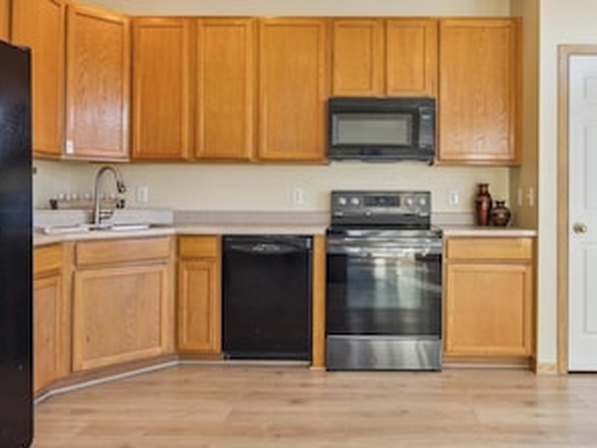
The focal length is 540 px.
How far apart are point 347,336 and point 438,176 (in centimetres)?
139

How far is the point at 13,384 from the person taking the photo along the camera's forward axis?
2.28 metres

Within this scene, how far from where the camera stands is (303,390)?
3157 mm

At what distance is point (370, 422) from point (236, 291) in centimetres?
134

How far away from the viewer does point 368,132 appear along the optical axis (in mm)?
3743

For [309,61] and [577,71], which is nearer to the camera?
[577,71]

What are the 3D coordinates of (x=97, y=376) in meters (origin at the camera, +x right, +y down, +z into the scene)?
(-1.16, 0.89, 3.42)

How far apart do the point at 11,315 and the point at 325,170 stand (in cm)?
242

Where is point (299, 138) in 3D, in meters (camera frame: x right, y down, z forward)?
(0.03, -0.61, 3.86)

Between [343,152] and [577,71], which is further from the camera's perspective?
[343,152]

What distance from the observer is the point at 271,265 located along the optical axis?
360 centimetres

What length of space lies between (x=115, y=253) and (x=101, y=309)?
13.2 inches

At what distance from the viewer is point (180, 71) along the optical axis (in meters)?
3.92

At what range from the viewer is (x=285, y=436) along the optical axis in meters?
2.53

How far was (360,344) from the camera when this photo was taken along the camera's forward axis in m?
3.50

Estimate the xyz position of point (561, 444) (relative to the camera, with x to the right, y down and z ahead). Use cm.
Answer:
(117, 97, 231)

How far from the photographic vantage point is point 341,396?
120 inches

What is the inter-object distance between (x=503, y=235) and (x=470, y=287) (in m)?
0.40

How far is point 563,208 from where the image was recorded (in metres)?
3.21

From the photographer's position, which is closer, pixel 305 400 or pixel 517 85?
pixel 305 400

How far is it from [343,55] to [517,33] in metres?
1.23
